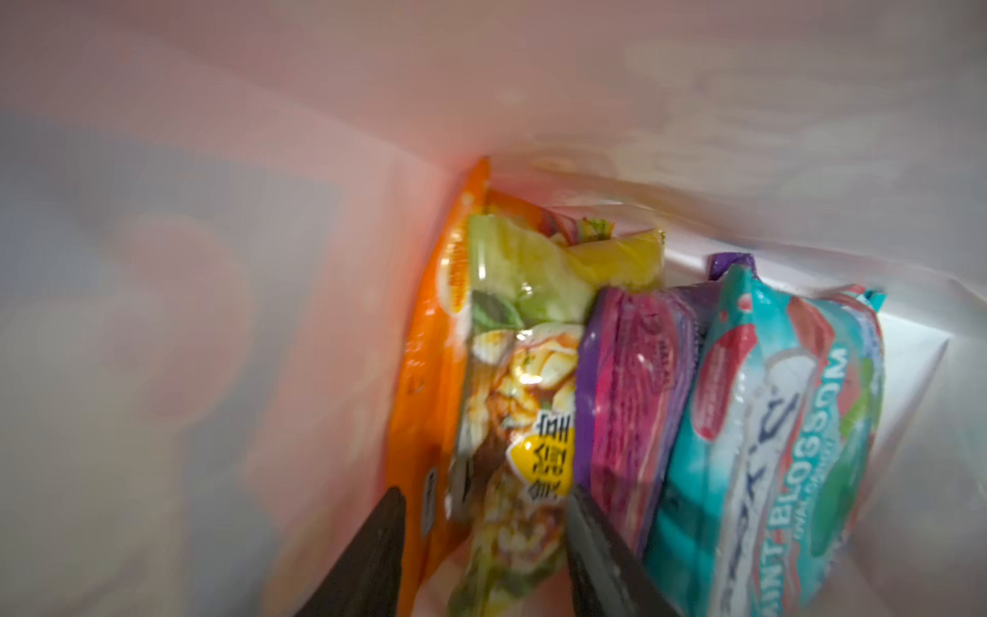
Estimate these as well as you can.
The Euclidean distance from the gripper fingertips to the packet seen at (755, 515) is eight centimetres.
